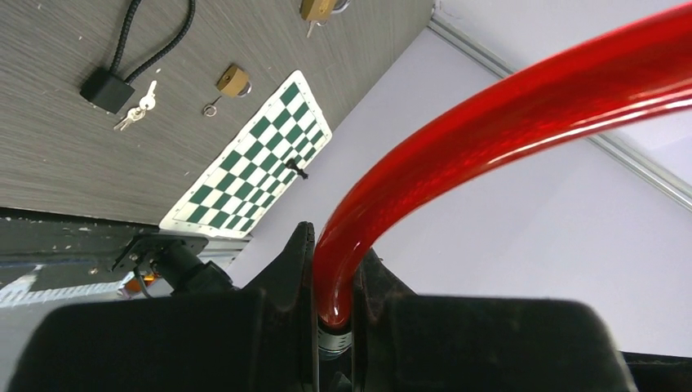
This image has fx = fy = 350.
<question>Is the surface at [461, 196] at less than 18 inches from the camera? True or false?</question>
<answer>false</answer>
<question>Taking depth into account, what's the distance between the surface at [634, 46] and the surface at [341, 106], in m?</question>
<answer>Somewhere around 0.783 meters.</answer>
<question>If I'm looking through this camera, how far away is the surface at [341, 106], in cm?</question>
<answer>Estimated at 80.8 centimeters.</answer>
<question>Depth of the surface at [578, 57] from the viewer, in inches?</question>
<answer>Estimated at 2.1 inches.</answer>
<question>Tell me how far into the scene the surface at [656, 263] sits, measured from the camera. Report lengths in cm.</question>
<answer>The camera is 78.3 centimeters from the surface at [656, 263].</answer>
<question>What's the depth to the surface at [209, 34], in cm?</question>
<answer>38.2 centimeters from the camera.</answer>
